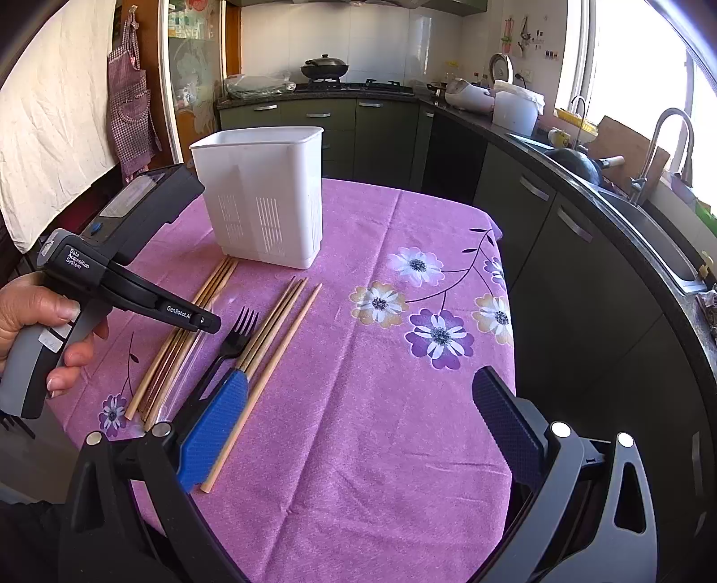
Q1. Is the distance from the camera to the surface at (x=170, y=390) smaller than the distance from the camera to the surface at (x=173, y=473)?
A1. no

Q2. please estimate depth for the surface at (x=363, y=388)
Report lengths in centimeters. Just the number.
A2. 23.0

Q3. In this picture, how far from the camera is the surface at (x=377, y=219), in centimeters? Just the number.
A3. 41.7

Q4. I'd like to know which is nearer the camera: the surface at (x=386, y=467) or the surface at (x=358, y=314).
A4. surface at (x=386, y=467)

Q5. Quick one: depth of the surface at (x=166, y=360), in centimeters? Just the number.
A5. 22.8

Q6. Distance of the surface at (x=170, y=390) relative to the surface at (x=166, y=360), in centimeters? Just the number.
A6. 3.5

